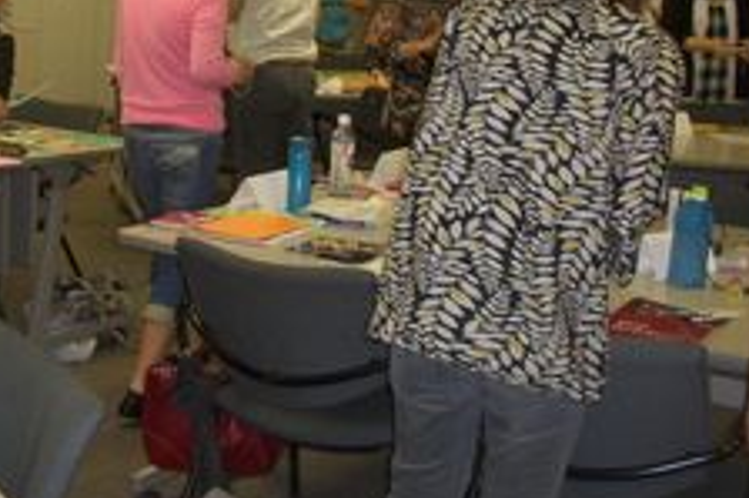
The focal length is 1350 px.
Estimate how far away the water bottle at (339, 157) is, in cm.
373.5
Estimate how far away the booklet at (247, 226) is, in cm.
317.0
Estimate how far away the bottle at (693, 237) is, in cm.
283.7
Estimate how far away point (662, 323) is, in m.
2.616
